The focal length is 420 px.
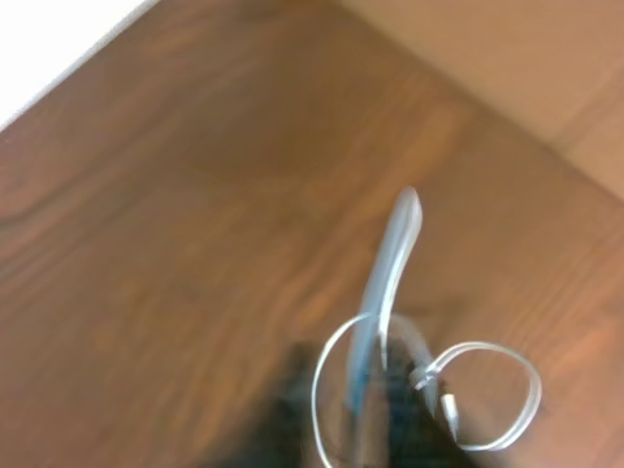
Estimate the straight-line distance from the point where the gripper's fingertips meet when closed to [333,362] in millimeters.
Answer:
254

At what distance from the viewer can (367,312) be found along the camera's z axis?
0.347 meters

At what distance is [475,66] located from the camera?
1.184 feet

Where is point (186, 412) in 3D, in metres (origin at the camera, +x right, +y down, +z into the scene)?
(-0.099, 0.142, 0.341)

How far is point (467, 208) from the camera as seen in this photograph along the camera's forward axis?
0.362 metres

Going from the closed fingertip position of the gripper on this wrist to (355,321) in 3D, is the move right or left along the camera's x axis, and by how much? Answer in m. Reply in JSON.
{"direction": "right", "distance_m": 0.030}

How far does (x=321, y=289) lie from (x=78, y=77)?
1.081 feet

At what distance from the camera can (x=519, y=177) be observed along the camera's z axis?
0.365 meters

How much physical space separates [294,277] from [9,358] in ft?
0.812

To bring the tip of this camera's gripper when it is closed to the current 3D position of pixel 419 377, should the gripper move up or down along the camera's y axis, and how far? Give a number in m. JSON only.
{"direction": "down", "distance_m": 0.078}

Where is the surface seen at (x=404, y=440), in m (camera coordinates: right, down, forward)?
(0.014, 0.030, 0.061)

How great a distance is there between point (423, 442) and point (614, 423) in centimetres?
34.5

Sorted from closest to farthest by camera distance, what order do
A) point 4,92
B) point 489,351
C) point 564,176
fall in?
point 489,351 < point 564,176 < point 4,92

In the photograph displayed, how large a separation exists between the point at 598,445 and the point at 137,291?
0.388m

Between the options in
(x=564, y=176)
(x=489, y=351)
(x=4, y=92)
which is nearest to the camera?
(x=489, y=351)

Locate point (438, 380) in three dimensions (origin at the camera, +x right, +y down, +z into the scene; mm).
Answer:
(100, 115, 326)

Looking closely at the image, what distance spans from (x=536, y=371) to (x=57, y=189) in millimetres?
448

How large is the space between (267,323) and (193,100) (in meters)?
0.229

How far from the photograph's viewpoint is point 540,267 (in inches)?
13.44

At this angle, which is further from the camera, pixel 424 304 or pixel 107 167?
pixel 107 167

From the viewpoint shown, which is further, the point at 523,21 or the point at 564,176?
the point at 564,176

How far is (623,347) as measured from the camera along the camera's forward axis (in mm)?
318

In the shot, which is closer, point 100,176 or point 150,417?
point 150,417

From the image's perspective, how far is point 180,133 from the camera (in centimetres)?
41.1

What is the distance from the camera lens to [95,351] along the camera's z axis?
362mm

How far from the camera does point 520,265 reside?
1.127ft

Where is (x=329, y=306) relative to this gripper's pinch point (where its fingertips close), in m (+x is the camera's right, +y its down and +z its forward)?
(0.009, 0.026, 0.257)
